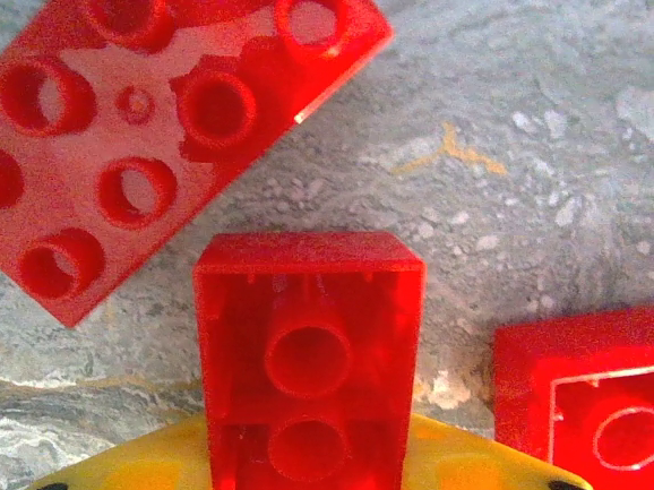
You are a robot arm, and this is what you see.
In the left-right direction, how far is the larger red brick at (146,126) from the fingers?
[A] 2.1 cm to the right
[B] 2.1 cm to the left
[B] 2.1 cm to the left
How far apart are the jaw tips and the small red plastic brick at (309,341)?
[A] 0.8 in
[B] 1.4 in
[B] 1.4 in
